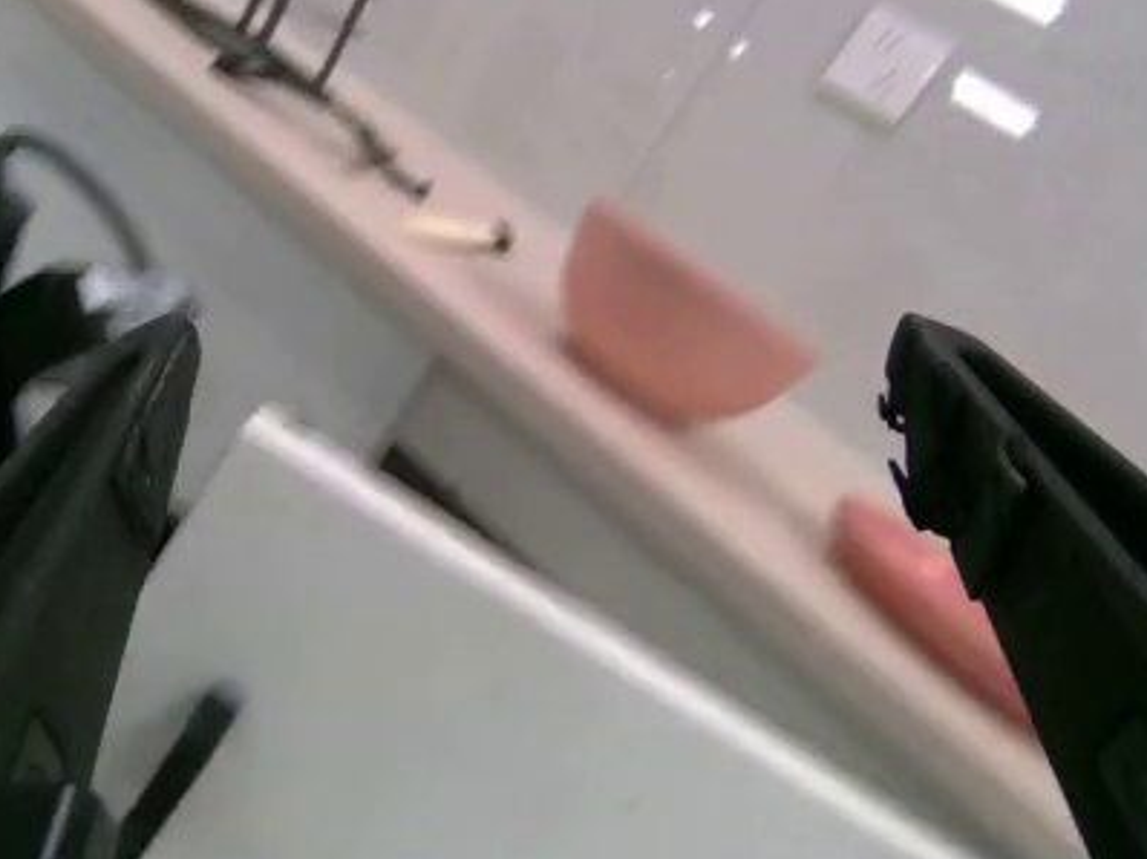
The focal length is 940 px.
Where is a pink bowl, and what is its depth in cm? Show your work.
Pixel: (672, 338)
Edge pixels: (567, 264), (762, 402)
Size in the image = sqrt((762 - 567)**2 + (402 - 264)**2) = 239 px
Physical size ~ 11.8 cm
Distance from the camera = focal length * physical size / size in the image = 940 * 11.8 / 239 = 46.4 cm
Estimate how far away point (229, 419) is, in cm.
49.0
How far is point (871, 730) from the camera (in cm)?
32.0
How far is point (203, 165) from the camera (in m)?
0.49
